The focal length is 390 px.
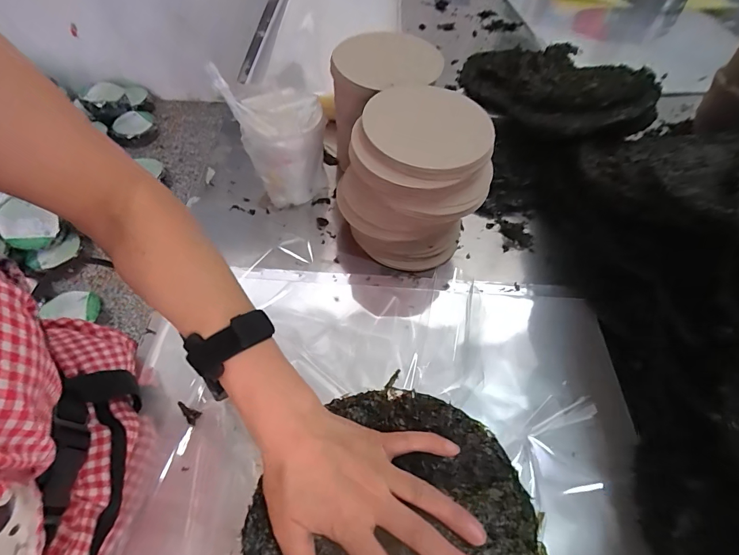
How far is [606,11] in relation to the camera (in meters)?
1.06

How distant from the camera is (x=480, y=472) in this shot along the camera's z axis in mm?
300

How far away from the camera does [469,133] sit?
1.591 feet

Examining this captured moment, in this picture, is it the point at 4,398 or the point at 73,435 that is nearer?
the point at 4,398

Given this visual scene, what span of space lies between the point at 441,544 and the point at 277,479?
0.12m

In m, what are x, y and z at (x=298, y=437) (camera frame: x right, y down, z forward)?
(-0.050, 0.114, 0.277)

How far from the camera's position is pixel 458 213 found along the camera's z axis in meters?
0.43

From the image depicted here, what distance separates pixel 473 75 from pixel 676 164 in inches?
21.54

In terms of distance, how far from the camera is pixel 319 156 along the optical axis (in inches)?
20.93

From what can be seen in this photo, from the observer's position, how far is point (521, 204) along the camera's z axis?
1.939ft

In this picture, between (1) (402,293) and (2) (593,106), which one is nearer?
(1) (402,293)

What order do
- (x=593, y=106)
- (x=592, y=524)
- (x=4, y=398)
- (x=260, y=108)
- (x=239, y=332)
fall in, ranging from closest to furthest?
(x=4, y=398)
(x=239, y=332)
(x=592, y=524)
(x=260, y=108)
(x=593, y=106)

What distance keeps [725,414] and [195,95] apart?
2295 mm

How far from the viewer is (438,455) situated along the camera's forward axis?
301mm

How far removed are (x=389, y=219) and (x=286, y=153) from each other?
0.479 ft

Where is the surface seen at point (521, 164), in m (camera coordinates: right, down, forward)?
(0.236, -0.176, 0.604)

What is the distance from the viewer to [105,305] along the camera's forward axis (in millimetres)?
514

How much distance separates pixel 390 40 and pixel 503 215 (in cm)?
29.9

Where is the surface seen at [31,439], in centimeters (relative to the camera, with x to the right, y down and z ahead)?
(-17.4, 8.3, 20.0)

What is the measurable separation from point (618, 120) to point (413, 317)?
1.315 ft

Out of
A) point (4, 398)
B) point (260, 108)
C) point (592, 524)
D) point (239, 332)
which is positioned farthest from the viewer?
point (260, 108)

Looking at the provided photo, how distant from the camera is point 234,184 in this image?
0.59m

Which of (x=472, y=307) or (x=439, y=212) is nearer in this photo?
(x=439, y=212)
